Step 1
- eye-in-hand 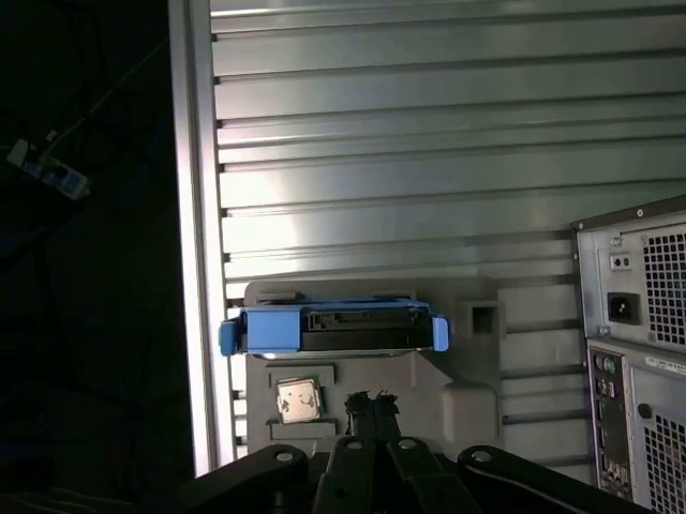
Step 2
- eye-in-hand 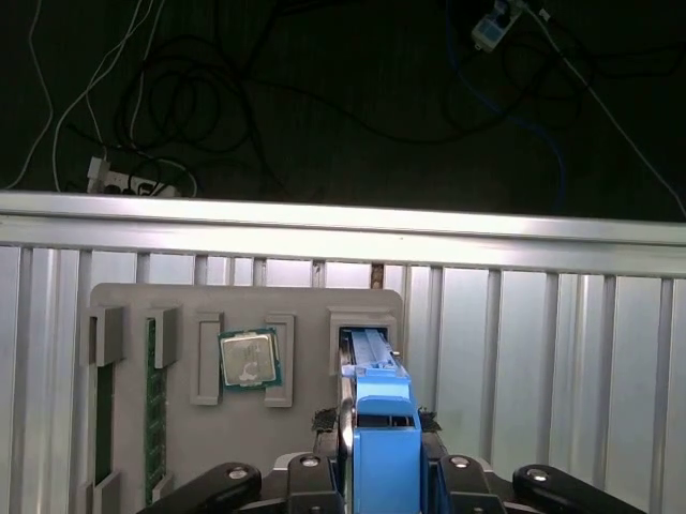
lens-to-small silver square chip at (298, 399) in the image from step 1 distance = 34 centimeters
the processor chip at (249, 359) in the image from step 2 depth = 26 centimeters
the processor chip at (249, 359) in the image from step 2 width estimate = 4 centimeters
